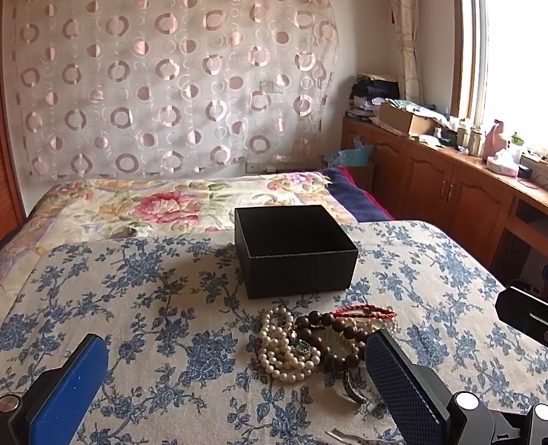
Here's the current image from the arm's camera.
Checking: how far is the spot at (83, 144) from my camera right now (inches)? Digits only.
73.5

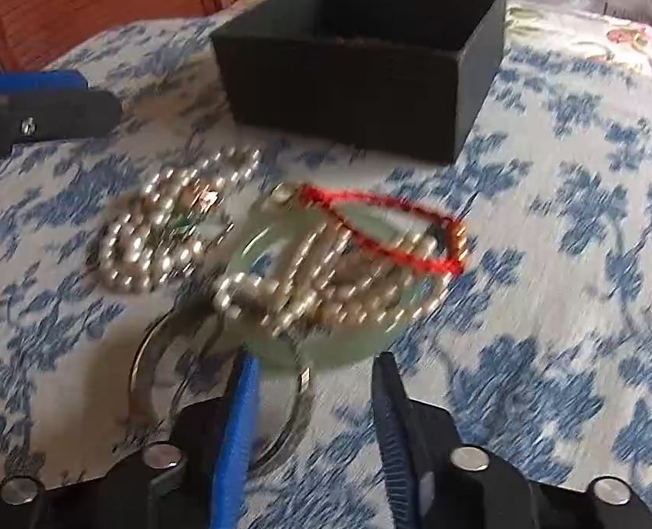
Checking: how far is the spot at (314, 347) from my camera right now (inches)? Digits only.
6.0

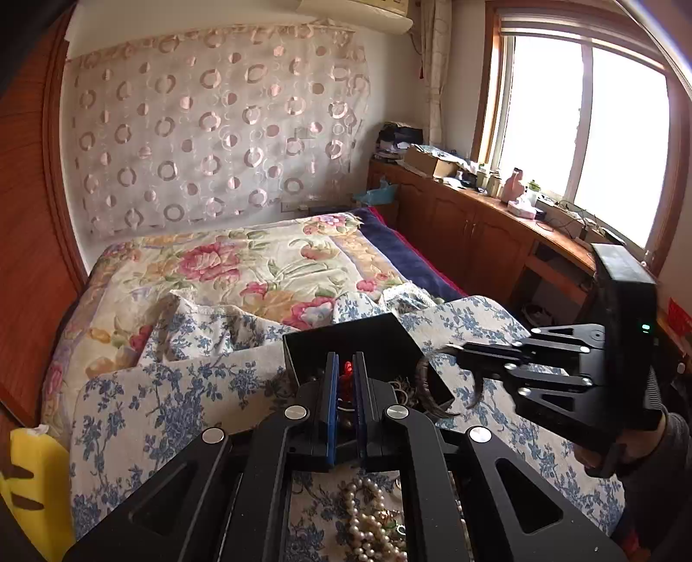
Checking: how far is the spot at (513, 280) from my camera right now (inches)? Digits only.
47.4

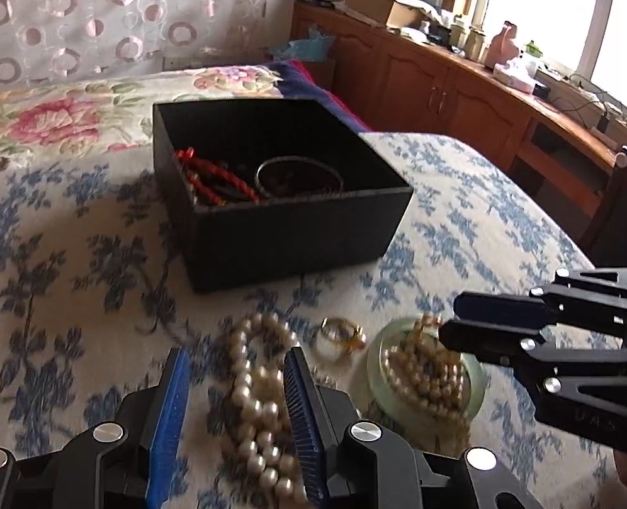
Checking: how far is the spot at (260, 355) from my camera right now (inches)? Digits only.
7.2

